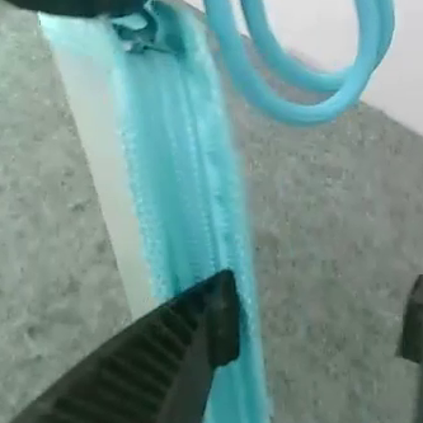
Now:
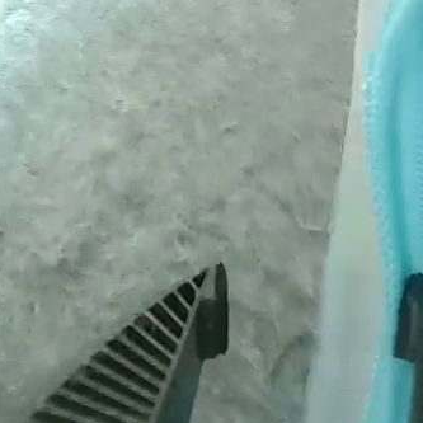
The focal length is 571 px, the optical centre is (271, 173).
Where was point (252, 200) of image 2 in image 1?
[107, 277]
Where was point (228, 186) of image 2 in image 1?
[81, 266]
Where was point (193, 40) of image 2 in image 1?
[36, 116]
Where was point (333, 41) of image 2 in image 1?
hidden
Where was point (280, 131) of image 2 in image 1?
hidden
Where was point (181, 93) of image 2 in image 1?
[25, 175]
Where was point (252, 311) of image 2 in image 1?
hidden
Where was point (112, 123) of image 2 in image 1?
out of view
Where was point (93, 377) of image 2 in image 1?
on the gripper
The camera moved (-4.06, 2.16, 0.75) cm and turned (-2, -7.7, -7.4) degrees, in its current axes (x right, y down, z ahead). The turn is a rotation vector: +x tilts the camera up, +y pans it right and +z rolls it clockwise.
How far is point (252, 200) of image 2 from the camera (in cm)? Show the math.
Same point in image 1: (107, 277)
Lens distortion: small
With the camera's turn undone = (107, 277) rotated by (2, 7.7, 7.4) degrees = (178, 237)
Disparity in x = 178 - 252 = -74 px
Pixels from centre = 178 - 271 = -93 px
Depth = (focal length × move right - pixels from centre × move ahead) / disparity = (571 × (-4.06) - (-93) × 0.75) / (-74) = (-2318.26 - (-69.75)) / (-74) = -2248.51 / (-74) = 30.4 cm
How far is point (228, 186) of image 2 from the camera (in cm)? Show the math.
Same point in image 1: (81, 266)
Lens distortion: small
With the camera's turn undone = (81, 266) rotated by (2, 7.7, 7.4) degrees = (155, 223)
Disparity in x = 155 - 228 = -73 px
Pixels from centre = 155 - 271 = -116 px
Depth = (focal length × move right - pixels from centre × move ahead) / disparity = (571 × (-4.06) - (-116) × 0.75) / (-73) = (-2318.26 - (-87)) / (-73) = -2231.26 / (-73) = 30.6 cm
